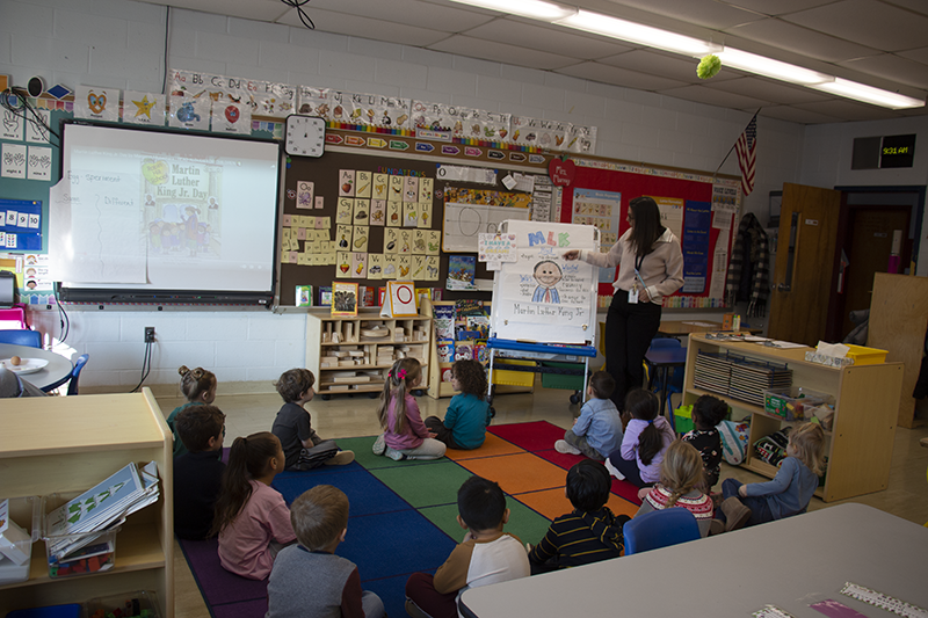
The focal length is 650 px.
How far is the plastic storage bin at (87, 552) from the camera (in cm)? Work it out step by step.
Endpoints: (61, 495), (61, 576)
Actual size ≈ 22.9 cm
Size in the image = 576 - 495 = 81 px
Distance from the camera = focal length * actual size / size in the image = 650 * 22.9 / 81 = 183.8 cm
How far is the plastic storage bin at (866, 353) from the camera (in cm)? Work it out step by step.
Endpoints: (846, 354), (885, 358)
Actual size ≈ 24.7 cm
Size in the image = sqrt((885 - 846)^2 + (358 - 354)^2) = 39 px
Distance from the camera = focal length * actual size / size in the image = 650 * 24.7 / 39 = 411.7 cm
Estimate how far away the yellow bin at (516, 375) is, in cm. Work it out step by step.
Endpoints: (493, 372), (534, 375)
Actual size ≈ 35.1 cm
Size in the image = sqrt((534 - 493)^2 + (375 - 372)^2) = 41 px
Distance from the camera = focal length * actual size / size in the image = 650 * 35.1 / 41 = 556.5 cm
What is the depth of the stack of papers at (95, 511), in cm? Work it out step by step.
Endpoints: (47, 541), (157, 472)
Actual size ≈ 36.2 cm
Size in the image = sqrt((157 - 47)^2 + (541 - 472)^2) = 130 px
Distance from the camera = focal length * actual size / size in the image = 650 * 36.2 / 130 = 181.0 cm
